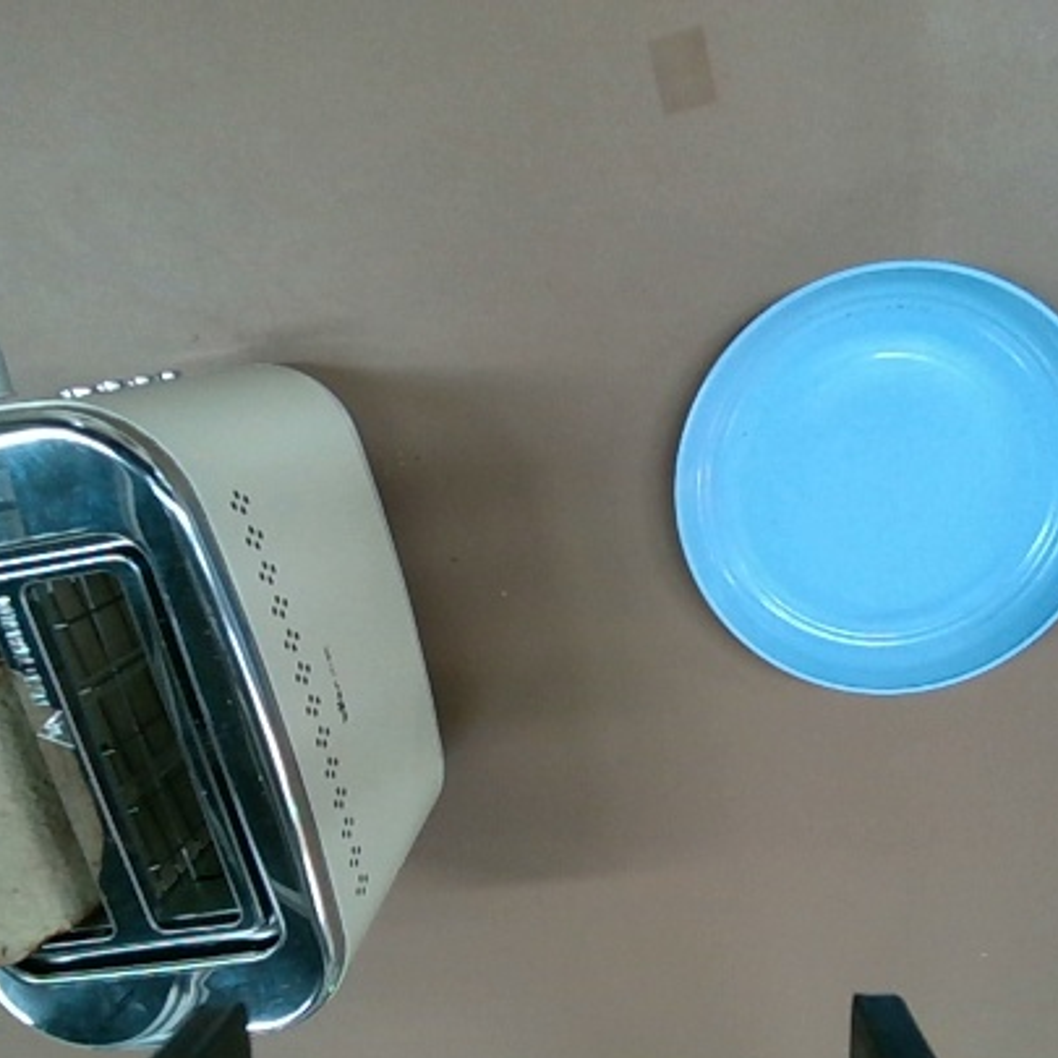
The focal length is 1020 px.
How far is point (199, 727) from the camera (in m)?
0.354
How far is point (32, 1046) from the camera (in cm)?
64.5
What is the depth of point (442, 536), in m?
0.508
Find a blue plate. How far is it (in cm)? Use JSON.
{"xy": [899, 476], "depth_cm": 47.2}
